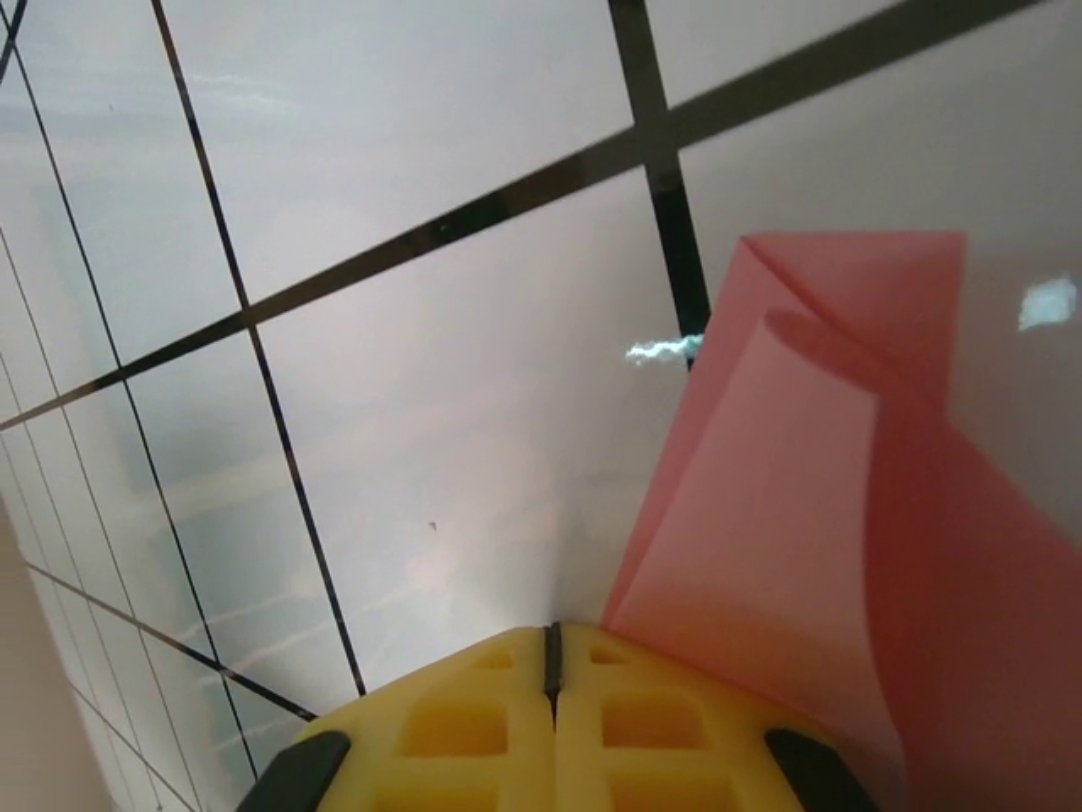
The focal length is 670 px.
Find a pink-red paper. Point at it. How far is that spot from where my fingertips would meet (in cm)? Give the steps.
Where the fingertips would meet: at (555, 659), depth ≈ 9.3 cm
Pink-red paper: at (832, 554), depth ≈ 6.4 cm
Forward = object depth - fingertip depth = 6.4 - 9.3 = -2.9 cm
Right of the fingertips ≈ 2.6 cm
Down from the fingertips ≈ -2.1 cm
Distance = √(forward² + right² + down²) = √((-2.9)² + 2.6² + (-2.1)²) = 4.4 cm
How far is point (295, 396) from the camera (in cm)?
12.9
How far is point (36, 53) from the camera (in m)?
0.179
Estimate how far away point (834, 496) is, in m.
0.062
